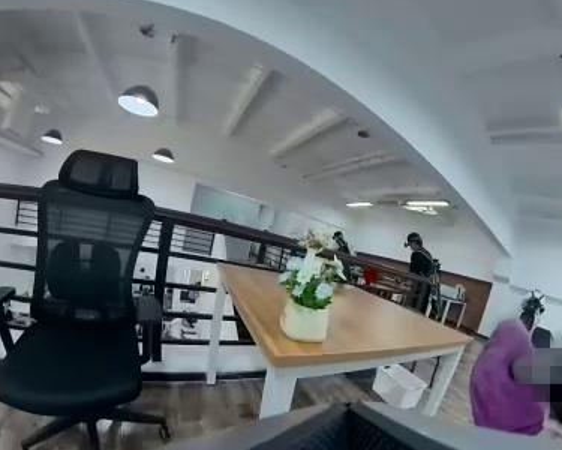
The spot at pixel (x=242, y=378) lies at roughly 1.30 m from the camera.
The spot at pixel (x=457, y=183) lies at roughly 2.23 m from the camera.
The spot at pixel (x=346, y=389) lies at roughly 1.31 m from the camera.
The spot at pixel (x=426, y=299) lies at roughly 2.25 m from the camera.
